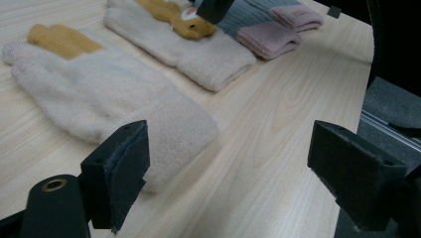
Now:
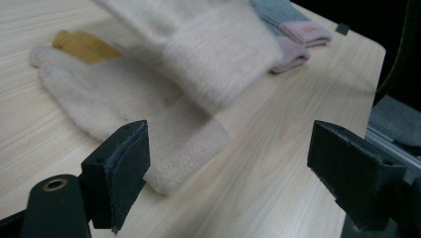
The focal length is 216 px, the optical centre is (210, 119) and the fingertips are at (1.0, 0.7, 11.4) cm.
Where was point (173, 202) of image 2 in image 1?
[161, 200]
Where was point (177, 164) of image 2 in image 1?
[163, 159]
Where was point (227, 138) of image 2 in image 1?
[217, 129]
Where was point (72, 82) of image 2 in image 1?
[49, 79]
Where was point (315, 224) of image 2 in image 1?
[310, 213]
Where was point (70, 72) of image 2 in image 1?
[46, 69]
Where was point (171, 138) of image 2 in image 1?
[157, 132]
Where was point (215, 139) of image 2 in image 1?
[204, 131]
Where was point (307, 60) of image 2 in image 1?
[298, 45]
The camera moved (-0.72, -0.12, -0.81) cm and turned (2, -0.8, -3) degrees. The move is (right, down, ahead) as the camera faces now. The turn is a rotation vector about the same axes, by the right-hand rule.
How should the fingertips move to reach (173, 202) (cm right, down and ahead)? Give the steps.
Same point in image 1: (161, 200)
Lens distortion: small
With the camera's turn undone = (161, 200) rotated by (-2, 0.8, 3) degrees = (159, 206)
Parallax in x = 159 − 173 = -14 px
Pixels from centre = 159 − 210 = -51 px
Depth = (focal length × move right − pixels from centre × move ahead) / parallax = (216 × (-0.72) − (-51) × (-0.81)) / (-14) = (-155.52 − 41.31) / (-14) = -196.83 / (-14) = 14.1 cm
Right of the camera = (x − centre x) × depth / focal length = (173 − 210) × 14.1 / 216 = -2.4 cm
Down from the camera = (y − centre y) × depth / focal length = (202 − 119) × 14.1 / 216 = 5.4 cm
Offset = (right, down, depth) − fingertips = (-2.4, 5.4, 14.1) − (1.0, 0.7, 11.4) = (-3.4, 4.7, 2.7) cm
Would the fingertips close on that exact spot? no
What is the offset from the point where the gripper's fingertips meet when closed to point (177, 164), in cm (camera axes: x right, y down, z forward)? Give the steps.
Same point in image 1: (163, 159)
Lens distortion: small
With the camera's turn undone = (163, 159) rotated by (-2, 0.8, 3) degrees = (164, 164)
Parallax in x = 164 − 177 = -13 px
Pixels from centre = 164 − 210 = -46 px
Depth = (focal length × move right − pixels from centre × move ahead) / parallax = (216 × (-0.72) − (-46) × (-0.81)) / (-13) = (-155.52 − 37.26) / (-13) = -192.78 / (-13) = 14.8 cm
Right of the camera = (x − centre x) × depth / focal length = (177 − 210) × 14.8 / 216 = -2.3 cm
Down from the camera = (y − centre y) × depth / focal length = (164 − 119) × 14.8 / 216 = 3.1 cm
Offset = (right, down, depth) − fingertips = (-2.3, 3.1, 14.8) − (1.0, 0.7, 11.4) = (-3.3, 2.4, 3.4) cm
Would the fingertips close on that exact spot? no
